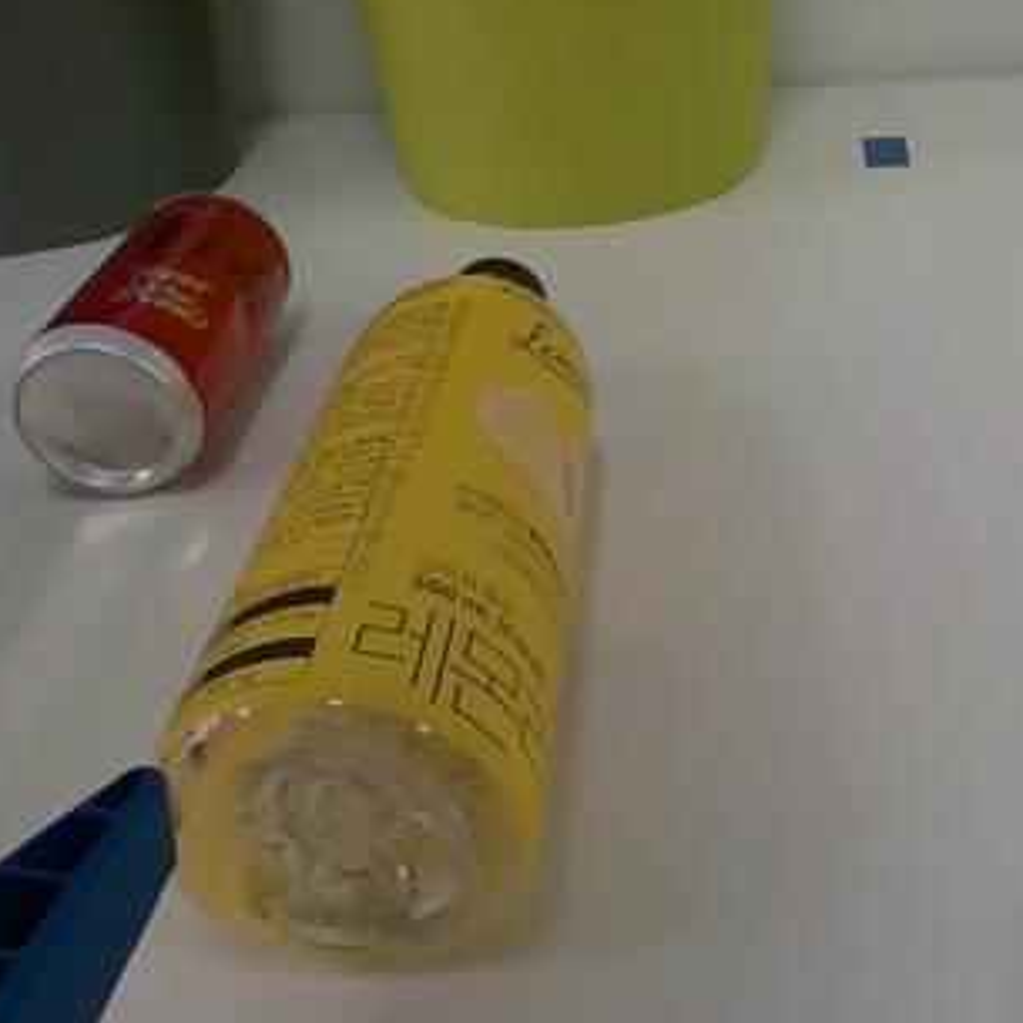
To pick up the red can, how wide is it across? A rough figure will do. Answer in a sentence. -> Edge to edge, the red can spans 0.05 meters.
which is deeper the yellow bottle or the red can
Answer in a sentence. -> Checking the yellow bottle against the red can, the farther from the camera turns out to be the red can.
